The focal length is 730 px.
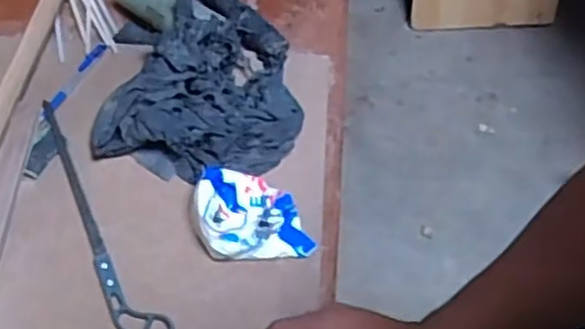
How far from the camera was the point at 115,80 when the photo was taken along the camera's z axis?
87.7 cm

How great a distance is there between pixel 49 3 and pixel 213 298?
0.453 m

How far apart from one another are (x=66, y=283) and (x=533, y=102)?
57.99 inches

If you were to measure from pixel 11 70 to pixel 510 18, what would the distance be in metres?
1.469

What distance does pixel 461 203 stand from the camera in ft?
5.470

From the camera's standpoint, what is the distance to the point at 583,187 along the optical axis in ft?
1.557

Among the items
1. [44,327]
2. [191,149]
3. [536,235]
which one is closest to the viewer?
[536,235]

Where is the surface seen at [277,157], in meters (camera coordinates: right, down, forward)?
(-0.017, -0.008, 0.811)

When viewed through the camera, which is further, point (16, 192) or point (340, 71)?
point (340, 71)

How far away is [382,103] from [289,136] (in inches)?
40.97

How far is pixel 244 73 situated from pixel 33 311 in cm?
37.0

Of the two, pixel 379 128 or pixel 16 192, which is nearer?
pixel 16 192

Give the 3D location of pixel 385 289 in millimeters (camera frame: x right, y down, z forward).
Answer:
(196, 269, 1609)

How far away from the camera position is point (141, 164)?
81.2 centimetres

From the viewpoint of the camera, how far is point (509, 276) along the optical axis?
52.1cm

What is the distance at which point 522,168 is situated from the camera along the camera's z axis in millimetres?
1762

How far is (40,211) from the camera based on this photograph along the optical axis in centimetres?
76.8

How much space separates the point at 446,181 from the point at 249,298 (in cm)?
104.0

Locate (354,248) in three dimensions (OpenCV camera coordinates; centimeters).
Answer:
(13.0, 18.1, 160.4)

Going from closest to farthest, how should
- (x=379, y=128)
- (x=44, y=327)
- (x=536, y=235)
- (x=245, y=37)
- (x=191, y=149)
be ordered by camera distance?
(x=536, y=235), (x=44, y=327), (x=191, y=149), (x=245, y=37), (x=379, y=128)

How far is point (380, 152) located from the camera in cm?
171.0

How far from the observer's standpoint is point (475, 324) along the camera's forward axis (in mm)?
553

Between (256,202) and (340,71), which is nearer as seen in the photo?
(256,202)
